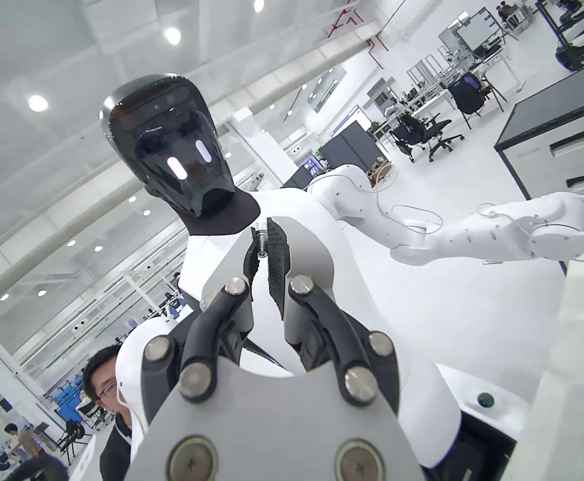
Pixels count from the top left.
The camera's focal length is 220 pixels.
**Depth check: which is nearer the camera, the point at (x=164, y=349) or the point at (x=422, y=383)? Answer in JSON.**
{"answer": "point at (x=164, y=349)"}

**I'd like the distance from the camera to the point at (x=101, y=65). (Unit: meters) Answer in JSON.**
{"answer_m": 2.72}

**How far does the camera sit from the point at (x=419, y=410), in meters? Answer in JSON.**
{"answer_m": 0.38}

**Any idea how far the point at (x=164, y=349) is from the point at (x=456, y=117), in meters? Answer in JSON.**
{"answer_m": 4.44}

**I want to know how far the point at (x=458, y=278) is from the point at (x=101, y=65). (Unit: meters) Answer in JSON.**
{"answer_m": 4.54}

**I wonder if the point at (x=456, y=117) is further away from the camera than the point at (x=458, y=278). Answer in JSON.**
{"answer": true}

**How far back from the lens is the point at (x=135, y=74), in meters? Answer in JSON.**
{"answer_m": 3.13}

